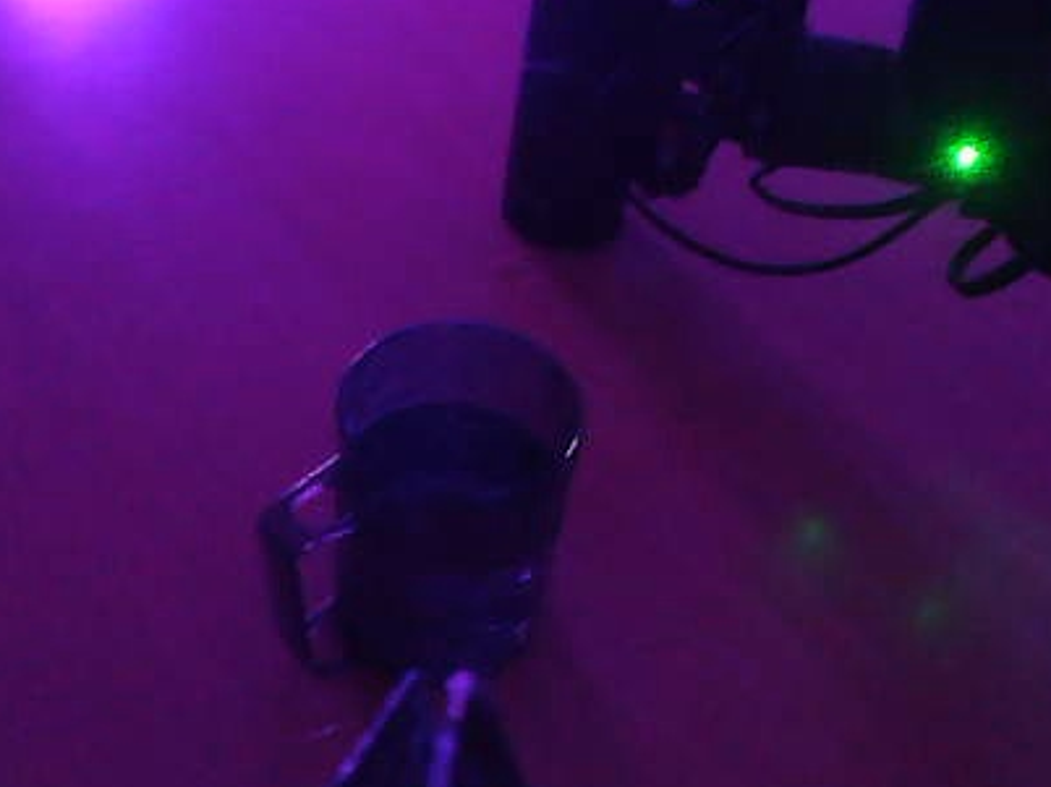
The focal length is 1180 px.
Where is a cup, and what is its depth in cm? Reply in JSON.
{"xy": [458, 417], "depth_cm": 40.2}
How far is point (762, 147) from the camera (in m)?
0.524
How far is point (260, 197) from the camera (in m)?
0.613
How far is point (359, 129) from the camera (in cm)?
67.4
